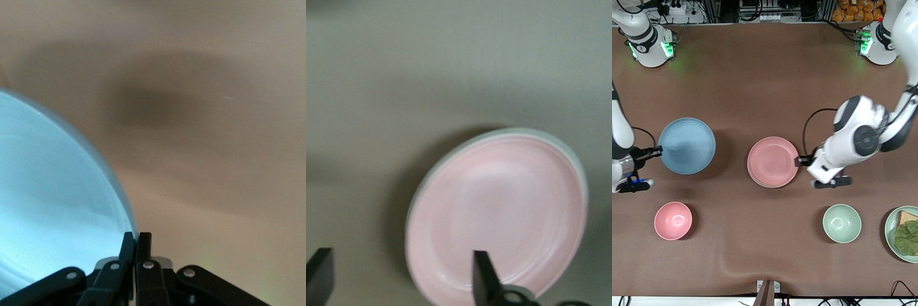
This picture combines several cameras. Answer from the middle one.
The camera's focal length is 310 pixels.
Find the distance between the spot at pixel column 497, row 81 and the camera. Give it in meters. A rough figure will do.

The camera is 0.30 m from the spot at pixel column 497, row 81.

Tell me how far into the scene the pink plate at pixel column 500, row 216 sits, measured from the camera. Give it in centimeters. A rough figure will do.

It's 32 cm away.

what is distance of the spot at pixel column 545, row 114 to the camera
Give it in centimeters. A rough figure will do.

Looks like 32 cm.

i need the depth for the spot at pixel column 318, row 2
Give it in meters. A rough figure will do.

I'd estimate 0.23 m.

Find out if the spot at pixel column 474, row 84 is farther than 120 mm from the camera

Yes.

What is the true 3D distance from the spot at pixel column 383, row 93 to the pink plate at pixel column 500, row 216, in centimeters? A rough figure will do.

roughly 17 cm

